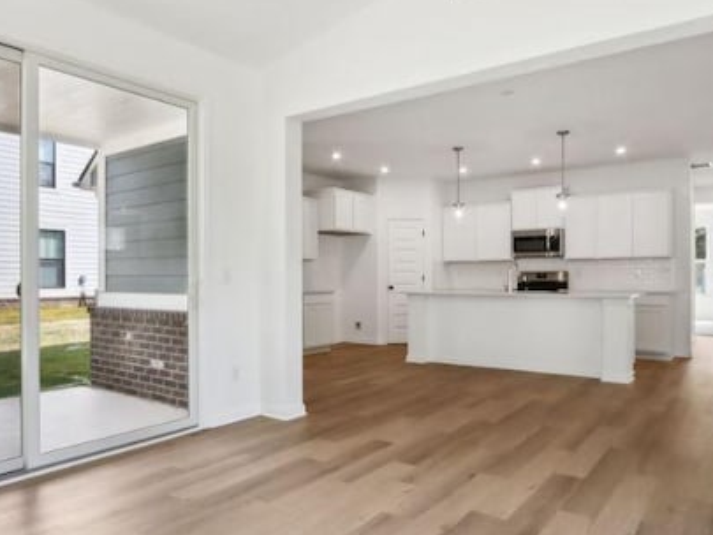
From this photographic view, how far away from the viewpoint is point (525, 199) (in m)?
8.82

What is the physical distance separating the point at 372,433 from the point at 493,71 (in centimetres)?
260

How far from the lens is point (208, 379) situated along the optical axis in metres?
4.29

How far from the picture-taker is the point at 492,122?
20.1 feet

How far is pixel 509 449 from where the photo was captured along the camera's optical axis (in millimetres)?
3830

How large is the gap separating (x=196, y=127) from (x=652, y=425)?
418 centimetres

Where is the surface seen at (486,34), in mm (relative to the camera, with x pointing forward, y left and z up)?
(3549, -790, 1430)

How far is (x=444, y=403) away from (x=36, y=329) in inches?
132

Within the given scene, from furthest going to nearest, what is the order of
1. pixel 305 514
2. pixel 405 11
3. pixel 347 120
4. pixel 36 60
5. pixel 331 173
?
pixel 331 173 > pixel 347 120 > pixel 405 11 > pixel 36 60 > pixel 305 514

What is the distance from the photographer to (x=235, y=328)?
4.52m

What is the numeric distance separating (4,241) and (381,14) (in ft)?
9.48

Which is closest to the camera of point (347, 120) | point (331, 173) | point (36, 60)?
point (36, 60)

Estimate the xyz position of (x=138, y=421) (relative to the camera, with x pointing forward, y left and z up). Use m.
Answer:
(4.03, 1.60, -1.12)

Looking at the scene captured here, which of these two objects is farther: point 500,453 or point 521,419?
point 521,419

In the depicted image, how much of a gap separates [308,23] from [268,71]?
688mm

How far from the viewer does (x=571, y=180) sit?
883 centimetres

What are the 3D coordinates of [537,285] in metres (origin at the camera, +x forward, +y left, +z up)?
(8.79, -2.72, -0.28)

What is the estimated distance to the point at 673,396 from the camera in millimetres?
5550

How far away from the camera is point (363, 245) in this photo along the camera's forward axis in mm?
9533

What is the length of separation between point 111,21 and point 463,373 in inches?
196

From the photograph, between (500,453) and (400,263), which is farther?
(400,263)

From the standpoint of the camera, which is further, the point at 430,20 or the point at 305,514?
the point at 430,20

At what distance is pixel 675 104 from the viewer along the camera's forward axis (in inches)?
220
